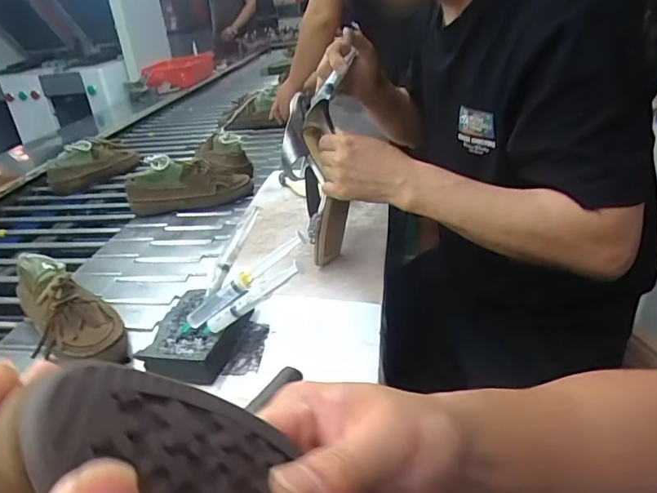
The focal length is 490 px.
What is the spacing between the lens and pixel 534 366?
795 mm

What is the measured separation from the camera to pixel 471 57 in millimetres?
632

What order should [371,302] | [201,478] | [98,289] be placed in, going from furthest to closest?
[98,289] → [371,302] → [201,478]

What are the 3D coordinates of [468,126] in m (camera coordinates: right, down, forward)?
(0.188, -0.162, 0.665)

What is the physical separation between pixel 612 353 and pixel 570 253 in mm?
347

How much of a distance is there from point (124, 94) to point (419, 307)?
2.018 m

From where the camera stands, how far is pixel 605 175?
20.38 inches

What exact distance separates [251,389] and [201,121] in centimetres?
159.8

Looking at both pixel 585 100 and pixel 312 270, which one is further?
pixel 312 270

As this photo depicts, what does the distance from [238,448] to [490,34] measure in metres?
0.583

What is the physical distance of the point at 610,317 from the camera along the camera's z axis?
77.9 centimetres

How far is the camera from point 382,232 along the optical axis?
770 mm

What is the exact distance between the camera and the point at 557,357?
0.793m

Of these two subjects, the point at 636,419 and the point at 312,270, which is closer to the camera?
the point at 636,419

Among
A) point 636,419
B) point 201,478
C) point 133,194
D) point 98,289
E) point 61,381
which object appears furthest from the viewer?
point 133,194

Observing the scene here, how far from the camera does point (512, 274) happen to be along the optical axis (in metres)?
0.789

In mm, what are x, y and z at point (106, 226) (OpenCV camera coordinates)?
(-483, -44, 1040)

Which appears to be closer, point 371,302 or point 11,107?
point 371,302

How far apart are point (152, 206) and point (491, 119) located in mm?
696

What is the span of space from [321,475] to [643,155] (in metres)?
0.504

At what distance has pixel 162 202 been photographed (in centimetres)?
101.3

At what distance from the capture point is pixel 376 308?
23.61 inches

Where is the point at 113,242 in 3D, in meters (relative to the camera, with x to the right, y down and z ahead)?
(-0.431, -0.009, 0.960)
